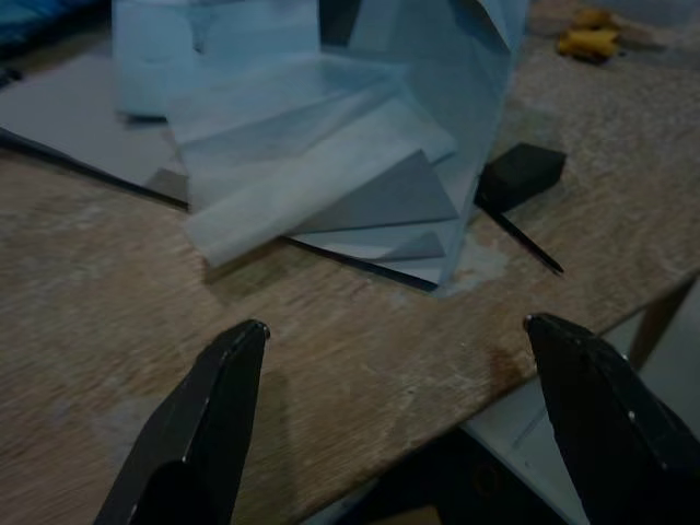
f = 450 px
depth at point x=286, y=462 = 0.111 m
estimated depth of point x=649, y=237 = 0.155 m
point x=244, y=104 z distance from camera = 0.179 m
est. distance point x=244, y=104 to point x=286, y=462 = 0.134 m
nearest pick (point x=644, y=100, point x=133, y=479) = point x=133, y=479
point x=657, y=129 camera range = 0.191 m
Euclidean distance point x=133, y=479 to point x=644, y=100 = 0.240 m
